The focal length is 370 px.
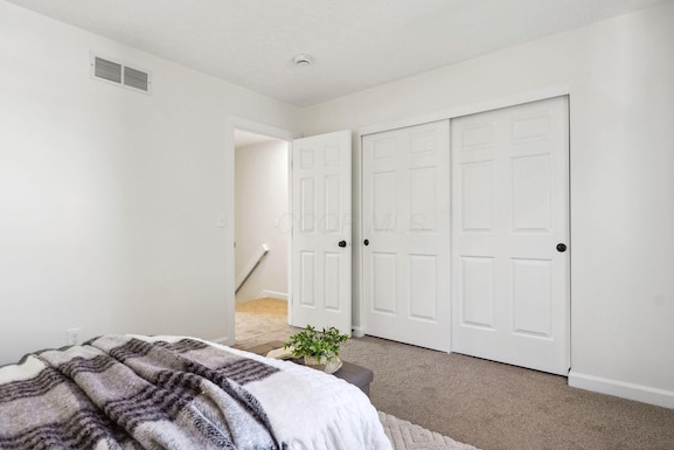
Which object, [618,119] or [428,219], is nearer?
[618,119]

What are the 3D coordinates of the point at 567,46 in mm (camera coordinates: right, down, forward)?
(1636, -1270, 2583)

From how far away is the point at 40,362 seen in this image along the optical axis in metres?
1.39

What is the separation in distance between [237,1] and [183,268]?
6.75ft

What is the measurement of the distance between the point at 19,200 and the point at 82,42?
1159 millimetres

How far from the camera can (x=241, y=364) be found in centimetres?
137

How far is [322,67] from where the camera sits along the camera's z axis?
3.20 metres

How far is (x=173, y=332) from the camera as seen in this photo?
3.12 m

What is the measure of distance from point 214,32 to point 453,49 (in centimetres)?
179

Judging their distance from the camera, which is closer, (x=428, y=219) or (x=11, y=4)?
(x=11, y=4)

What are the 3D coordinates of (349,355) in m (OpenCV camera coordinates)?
(0.11, 1.11, 3.18)

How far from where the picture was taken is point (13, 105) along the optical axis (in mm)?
2348

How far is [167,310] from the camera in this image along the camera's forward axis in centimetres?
307

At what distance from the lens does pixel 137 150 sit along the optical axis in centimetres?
292

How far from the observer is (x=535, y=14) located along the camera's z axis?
237 centimetres

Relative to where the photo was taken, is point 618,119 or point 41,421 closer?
point 41,421

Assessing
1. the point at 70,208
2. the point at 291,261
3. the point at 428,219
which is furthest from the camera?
the point at 291,261

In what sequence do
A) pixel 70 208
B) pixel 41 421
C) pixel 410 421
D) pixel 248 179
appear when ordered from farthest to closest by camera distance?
pixel 248 179 > pixel 70 208 > pixel 410 421 > pixel 41 421

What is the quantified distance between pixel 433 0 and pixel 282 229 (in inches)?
160

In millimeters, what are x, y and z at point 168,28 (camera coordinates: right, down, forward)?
(-1157, -1355, 2612)

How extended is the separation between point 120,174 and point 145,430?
2.40 meters

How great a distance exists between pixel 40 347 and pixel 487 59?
12.4 feet

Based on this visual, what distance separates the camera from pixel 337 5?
231cm
